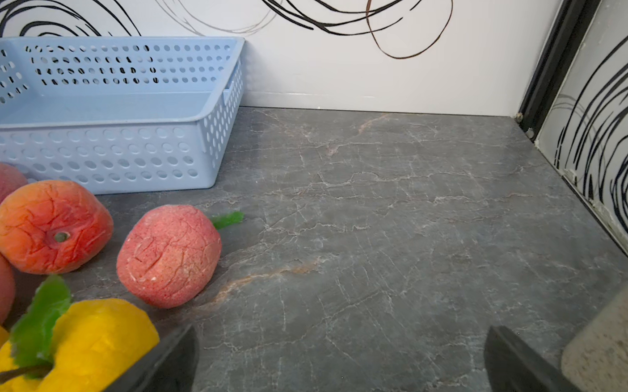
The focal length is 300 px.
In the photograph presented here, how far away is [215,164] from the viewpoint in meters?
0.329

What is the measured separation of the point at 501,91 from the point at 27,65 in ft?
2.374

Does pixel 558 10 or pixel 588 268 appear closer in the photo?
pixel 588 268

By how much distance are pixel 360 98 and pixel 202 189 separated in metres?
0.288

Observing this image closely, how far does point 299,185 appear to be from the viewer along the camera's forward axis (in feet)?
1.086

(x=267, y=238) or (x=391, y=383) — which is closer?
(x=391, y=383)

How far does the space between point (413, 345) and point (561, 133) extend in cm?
39.7

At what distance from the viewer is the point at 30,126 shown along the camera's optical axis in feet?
0.897

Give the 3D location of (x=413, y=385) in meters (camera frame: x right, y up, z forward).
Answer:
(0.063, -0.110, 0.192)

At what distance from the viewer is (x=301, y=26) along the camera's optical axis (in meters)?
0.438

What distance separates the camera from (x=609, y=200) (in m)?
0.325

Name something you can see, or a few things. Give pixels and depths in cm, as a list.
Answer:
- yellow peach [73,358]: 15.8 cm

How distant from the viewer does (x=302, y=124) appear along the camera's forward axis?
427 mm

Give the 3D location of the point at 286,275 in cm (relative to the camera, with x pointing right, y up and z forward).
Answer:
(-2.1, -5.9, 25.2)

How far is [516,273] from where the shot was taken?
0.792ft

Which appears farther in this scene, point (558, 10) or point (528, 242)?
point (558, 10)

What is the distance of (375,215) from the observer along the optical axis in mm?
295

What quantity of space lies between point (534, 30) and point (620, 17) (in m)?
0.101
